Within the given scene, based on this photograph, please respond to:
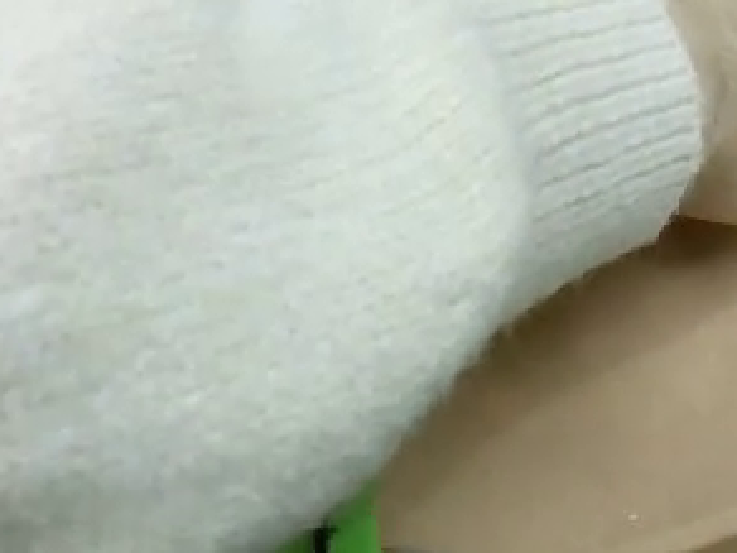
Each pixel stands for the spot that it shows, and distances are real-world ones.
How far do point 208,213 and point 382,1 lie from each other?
40 mm

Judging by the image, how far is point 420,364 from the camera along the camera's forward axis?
0.105 metres

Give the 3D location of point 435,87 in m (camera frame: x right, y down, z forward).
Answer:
(0.009, -0.023, 0.112)

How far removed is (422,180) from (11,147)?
0.158 feet

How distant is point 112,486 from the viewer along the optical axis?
89 millimetres

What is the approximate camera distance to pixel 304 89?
0.337 ft

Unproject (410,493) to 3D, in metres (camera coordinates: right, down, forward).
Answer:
(0.009, 0.041, 0.172)

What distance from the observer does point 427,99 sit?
4.35 inches

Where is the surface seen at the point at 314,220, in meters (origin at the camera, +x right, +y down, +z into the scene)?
(-0.006, -0.006, 0.100)

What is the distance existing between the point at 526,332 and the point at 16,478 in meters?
0.127

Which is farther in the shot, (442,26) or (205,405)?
(442,26)

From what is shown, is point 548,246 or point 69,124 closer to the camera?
point 69,124

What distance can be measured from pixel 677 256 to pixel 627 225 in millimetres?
65

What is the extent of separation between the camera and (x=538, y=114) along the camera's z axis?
12.4 centimetres

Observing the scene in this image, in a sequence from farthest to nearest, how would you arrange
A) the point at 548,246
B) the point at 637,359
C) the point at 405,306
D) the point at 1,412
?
the point at 637,359
the point at 548,246
the point at 405,306
the point at 1,412

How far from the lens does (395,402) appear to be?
104mm

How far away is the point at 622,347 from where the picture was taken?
0.622 ft

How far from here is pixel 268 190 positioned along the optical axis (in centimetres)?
9.8

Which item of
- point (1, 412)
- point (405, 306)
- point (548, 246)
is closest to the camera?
point (1, 412)

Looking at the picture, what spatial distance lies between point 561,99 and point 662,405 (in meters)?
0.085

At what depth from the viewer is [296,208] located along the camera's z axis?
99 millimetres

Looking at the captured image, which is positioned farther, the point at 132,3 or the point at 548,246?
the point at 548,246

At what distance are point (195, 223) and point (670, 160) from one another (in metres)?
0.084
